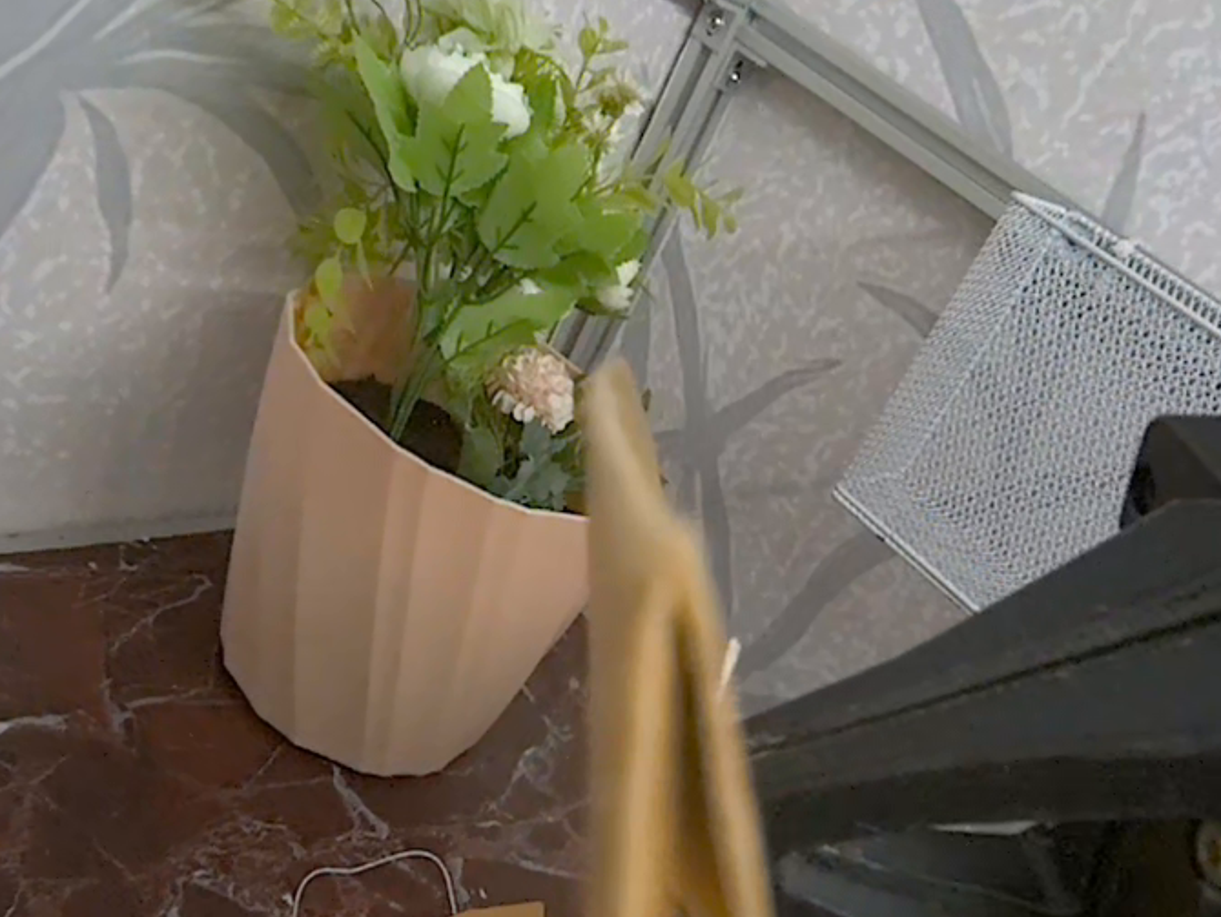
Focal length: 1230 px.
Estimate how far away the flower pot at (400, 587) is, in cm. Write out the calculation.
Physical size ≈ 16.3 cm
Edge pixels: (243, 485), (518, 689)
Size in pixels = √((518 − 243)² + (689 − 485)²) = 342 px
Distance from the camera = focal length × physical size / size in pixels = 1230 × 16.3 / 342 = 58.6 cm
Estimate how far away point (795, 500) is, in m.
0.850
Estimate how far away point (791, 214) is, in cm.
82.2
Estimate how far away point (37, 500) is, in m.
0.678
